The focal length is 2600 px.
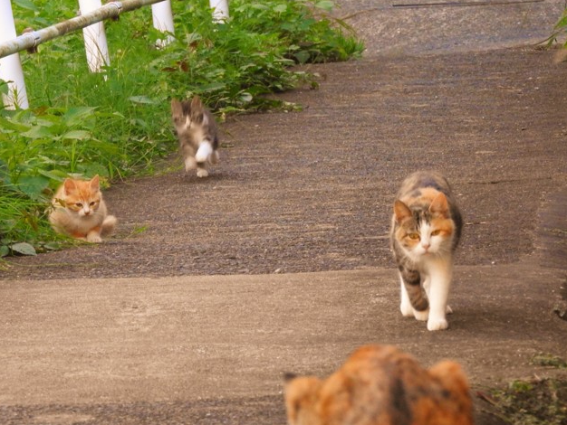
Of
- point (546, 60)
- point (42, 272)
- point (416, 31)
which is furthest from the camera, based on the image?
point (416, 31)

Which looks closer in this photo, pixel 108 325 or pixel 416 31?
pixel 108 325

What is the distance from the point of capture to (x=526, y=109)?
17.1 meters

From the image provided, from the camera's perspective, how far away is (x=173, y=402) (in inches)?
301

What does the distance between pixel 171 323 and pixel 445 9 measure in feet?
52.7

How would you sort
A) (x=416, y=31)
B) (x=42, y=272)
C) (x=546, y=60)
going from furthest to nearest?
1. (x=416, y=31)
2. (x=546, y=60)
3. (x=42, y=272)

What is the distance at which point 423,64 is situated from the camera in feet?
69.5

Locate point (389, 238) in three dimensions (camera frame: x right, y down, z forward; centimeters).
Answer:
(44, 11, 1083)

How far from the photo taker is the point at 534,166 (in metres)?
13.8

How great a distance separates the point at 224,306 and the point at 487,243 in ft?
5.55

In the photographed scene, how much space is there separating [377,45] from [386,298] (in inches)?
553

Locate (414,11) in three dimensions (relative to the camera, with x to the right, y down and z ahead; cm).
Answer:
(126, -195, 2516)

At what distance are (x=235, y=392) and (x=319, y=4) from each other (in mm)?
14964

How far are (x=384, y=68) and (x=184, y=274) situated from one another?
10345mm

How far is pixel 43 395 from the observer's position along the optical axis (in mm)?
7853

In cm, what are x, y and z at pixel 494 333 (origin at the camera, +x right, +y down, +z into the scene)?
(71, 40, 870)

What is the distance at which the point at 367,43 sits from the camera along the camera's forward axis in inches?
939

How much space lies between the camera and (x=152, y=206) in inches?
542

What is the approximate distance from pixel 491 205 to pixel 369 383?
7322mm

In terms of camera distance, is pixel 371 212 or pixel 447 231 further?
pixel 371 212

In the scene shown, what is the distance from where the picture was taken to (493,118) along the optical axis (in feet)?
54.7

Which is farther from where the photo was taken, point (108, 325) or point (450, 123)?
point (450, 123)

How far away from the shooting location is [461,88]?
19.0 metres
